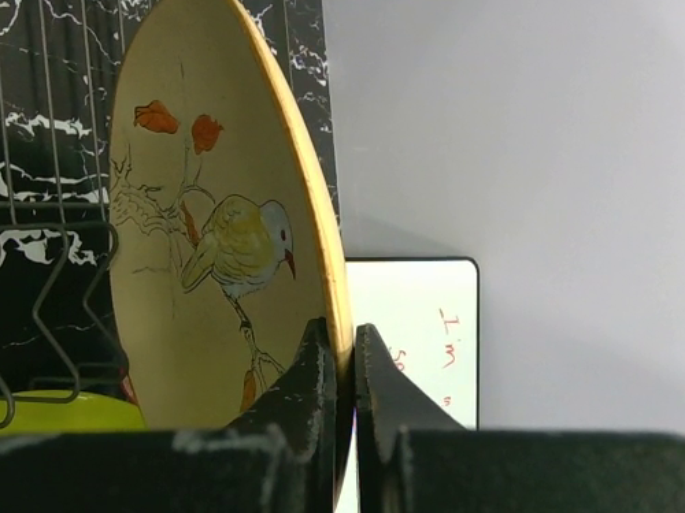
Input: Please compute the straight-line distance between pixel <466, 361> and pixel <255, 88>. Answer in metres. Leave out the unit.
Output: 0.617
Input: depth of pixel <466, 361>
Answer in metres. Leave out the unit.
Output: 0.709
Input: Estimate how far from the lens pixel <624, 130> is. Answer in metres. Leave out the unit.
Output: 0.637
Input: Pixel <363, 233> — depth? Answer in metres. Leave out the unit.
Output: 0.783
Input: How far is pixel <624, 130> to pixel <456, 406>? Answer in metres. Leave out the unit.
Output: 0.403
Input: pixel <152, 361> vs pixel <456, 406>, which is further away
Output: pixel <456, 406>
